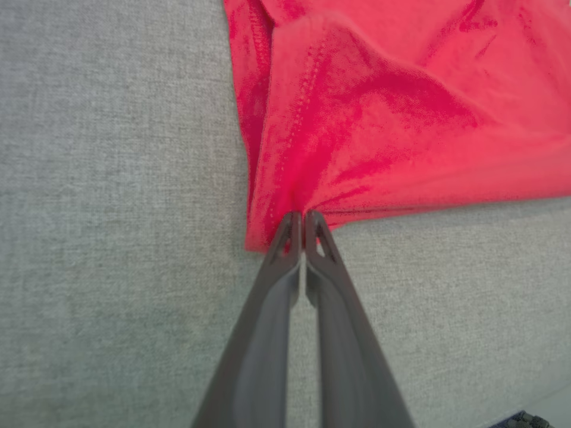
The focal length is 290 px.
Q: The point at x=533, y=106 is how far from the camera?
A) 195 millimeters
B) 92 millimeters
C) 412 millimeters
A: A)
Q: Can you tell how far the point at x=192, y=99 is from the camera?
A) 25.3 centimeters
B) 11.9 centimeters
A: B)
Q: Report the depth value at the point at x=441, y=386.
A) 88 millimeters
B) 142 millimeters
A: B)
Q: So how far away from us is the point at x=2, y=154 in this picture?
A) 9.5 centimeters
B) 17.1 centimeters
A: A)
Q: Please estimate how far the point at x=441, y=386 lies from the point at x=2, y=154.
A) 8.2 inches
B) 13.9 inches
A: A)
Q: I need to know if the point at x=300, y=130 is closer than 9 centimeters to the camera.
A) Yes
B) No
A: B)
